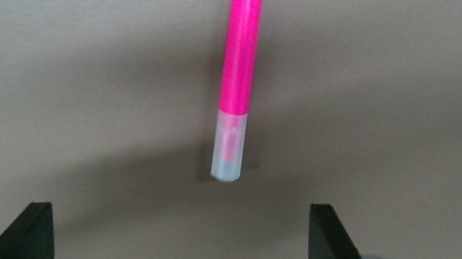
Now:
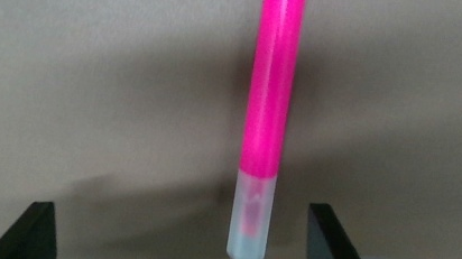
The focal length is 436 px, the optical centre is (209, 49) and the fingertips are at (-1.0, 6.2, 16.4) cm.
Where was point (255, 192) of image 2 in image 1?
[232, 126]
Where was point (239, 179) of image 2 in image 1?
[219, 118]
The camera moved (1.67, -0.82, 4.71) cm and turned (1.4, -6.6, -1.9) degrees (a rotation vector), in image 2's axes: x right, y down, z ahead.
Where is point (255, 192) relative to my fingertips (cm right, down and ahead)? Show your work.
Same point in image 1: (232, 126)
Lens distortion: small
Corrected for the turn = (232, 126) rotated by (-1.4, 6.6, 1.9) degrees = (280, 140)
Parallax in y = 140 - 192 = -52 px
Pixels from centre = 140 - 49 = 91 px
Depth = (focal length × move down - pixels from centre × move ahead) / parallax = (436 × (-0.82) - 91 × 4.71) / (-52) = (-357.52 - 428.61) / (-52) = -786.13 / (-52) = 15.1 cm
Right of the camera = (x - centre x) × depth / focal length = (255 - 209) × 15.1 / 436 = 1.6 cm
Down from the camera = (y - centre y) × depth / focal length = (192 - 49) × 15.1 / 436 = 5.0 cm
From the fingertips = (right, down, depth) - fingertips = (1.6, 5.0, 15.1) - (-1.0, 6.2, 16.4) = (2.6, -1.2, -1.3) cm
Between the fingers? maybe
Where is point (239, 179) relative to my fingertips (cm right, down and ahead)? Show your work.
Same point in image 1: (219, 118)
Lens distortion: small
Corrected for the turn = (219, 118) rotated by (-1.4, 6.6, 1.9) degrees = (267, 131)
Parallax in y = 131 - 179 = -48 px
Pixels from centre = 131 - 49 = 82 px
Depth = (focal length × move down - pixels from centre × move ahead) / parallax = (436 × (-0.82) - 82 × 4.71) / (-48) = (-357.52 - 386.22) / (-48) = -743.74 / (-48) = 15.5 cm
Right of the camera = (x - centre x) × depth / focal length = (239 - 209) × 15.5 / 436 = 1.1 cm
Down from the camera = (y - centre y) × depth / focal length = (179 - 49) × 15.5 / 436 = 4.6 cm
From the fingertips = (right, down, depth) - fingertips = (1.1, 4.6, 15.5) - (-1.0, 6.2, 16.4) = (2.1, -1.6, -0.9) cm
Between the fingers? maybe
